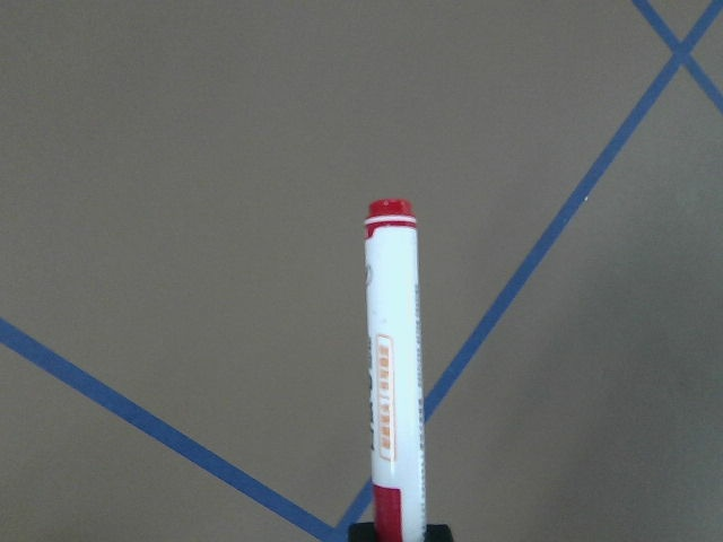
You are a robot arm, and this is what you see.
- Compute the depth of the spot at 205,168 in camera coordinates. I need it in inches.
- Somewhere near 11.3 inches.
- What's the straight distance from the spot at 55,307 over to the spot at 407,332 in inches?
- It comes to 8.7 inches.
- Check: the spot at 55,307 nearer than 5.4 inches to camera?
- no
